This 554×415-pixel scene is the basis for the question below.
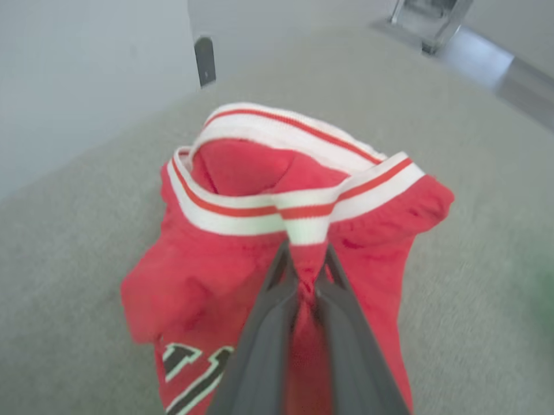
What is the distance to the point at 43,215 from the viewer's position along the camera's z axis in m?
0.221

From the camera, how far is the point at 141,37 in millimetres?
358

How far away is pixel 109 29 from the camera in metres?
0.327

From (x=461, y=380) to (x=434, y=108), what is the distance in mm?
295

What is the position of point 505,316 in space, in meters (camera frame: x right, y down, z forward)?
(0.180, 0.087, 0.205)

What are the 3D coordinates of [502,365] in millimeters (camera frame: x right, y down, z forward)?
(163, 116, 188)

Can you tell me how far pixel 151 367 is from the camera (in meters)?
0.170

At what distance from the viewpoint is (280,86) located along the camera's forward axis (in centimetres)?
31.8

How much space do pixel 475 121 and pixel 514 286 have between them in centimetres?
21.3

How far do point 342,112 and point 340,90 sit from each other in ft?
0.140

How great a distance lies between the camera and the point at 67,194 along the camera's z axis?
23.2 cm

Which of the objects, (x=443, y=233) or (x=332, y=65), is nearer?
(x=443, y=233)

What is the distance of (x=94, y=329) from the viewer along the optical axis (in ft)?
0.589

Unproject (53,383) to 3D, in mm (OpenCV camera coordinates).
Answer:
(-122, 97, 164)

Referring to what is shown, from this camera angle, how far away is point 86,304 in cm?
18.7

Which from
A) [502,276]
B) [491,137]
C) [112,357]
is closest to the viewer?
[112,357]

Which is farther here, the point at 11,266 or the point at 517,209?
the point at 517,209

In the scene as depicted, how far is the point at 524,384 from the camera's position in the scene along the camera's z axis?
0.185 m

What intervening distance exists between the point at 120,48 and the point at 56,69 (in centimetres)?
7.4

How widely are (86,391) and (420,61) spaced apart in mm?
503

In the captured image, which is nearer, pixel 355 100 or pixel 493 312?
pixel 493 312

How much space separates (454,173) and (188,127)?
0.878 ft

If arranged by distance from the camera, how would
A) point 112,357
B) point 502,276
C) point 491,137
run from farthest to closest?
point 491,137
point 502,276
point 112,357
